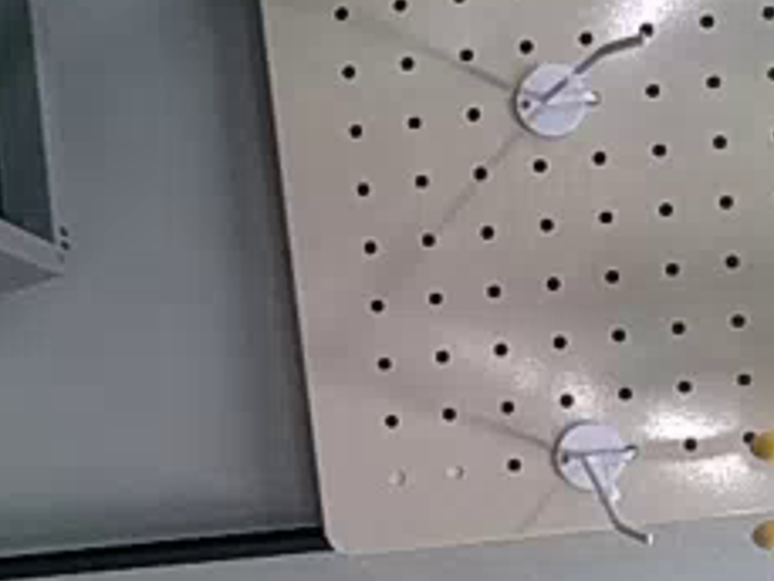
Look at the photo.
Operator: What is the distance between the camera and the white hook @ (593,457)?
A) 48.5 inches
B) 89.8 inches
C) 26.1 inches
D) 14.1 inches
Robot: D)
